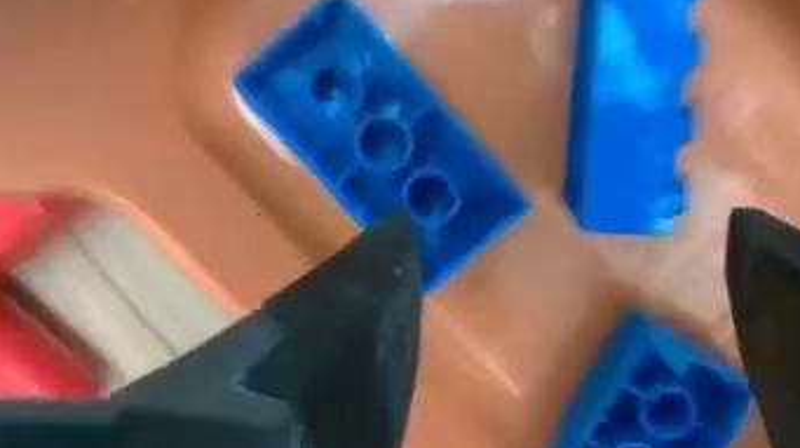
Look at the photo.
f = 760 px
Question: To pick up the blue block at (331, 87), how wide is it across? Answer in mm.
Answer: 31

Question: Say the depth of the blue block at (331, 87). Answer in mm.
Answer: 165

